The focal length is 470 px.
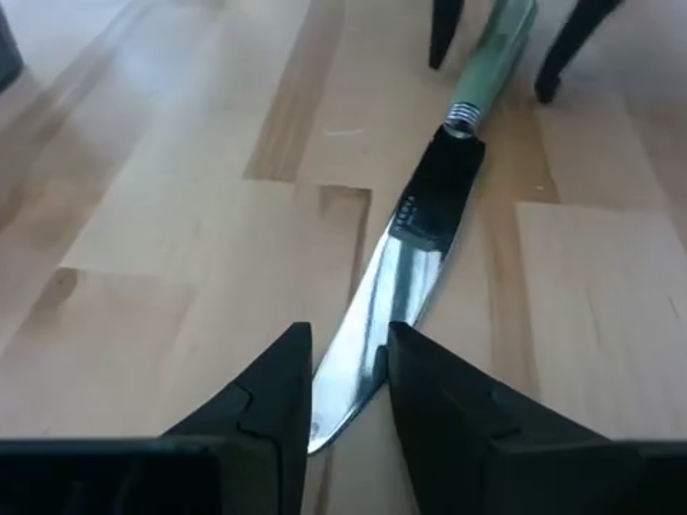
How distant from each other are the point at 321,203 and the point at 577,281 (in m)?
0.07

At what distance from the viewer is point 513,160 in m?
0.14

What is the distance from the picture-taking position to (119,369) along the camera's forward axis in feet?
0.31

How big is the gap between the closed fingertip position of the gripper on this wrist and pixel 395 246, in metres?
0.03

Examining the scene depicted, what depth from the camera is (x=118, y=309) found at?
0.10 metres

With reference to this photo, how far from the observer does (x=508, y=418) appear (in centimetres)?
6.4

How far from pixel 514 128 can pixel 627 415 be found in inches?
3.57

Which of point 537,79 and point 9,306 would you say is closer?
point 9,306

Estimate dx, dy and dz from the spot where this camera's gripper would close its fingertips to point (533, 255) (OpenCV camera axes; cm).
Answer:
(4.4, -2.1, 0.7)

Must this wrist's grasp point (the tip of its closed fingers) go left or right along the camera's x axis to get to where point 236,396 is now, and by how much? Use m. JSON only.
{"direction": "left", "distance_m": 0.018}

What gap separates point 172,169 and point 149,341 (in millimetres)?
57

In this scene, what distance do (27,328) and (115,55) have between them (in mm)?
125

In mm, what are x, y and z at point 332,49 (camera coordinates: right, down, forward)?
(-4, -80, 179)

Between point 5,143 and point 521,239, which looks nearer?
point 521,239

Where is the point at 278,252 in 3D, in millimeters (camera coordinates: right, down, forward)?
(-17, -1, 116)

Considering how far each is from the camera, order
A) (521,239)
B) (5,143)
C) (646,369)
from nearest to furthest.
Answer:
(646,369), (521,239), (5,143)

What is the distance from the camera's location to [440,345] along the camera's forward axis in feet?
0.30

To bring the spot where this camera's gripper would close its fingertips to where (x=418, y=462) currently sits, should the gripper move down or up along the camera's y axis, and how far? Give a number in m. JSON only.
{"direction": "down", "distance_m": 0.017}

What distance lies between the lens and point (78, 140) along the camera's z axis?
0.468 feet

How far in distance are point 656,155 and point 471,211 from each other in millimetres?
59

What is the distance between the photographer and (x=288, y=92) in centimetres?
16.1

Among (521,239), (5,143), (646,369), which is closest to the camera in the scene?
(646,369)

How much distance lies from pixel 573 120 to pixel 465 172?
4.7cm

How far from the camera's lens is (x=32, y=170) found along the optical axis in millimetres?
133

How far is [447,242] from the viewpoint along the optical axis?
11.7cm

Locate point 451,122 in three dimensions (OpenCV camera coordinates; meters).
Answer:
(0.032, -0.041, 0.144)
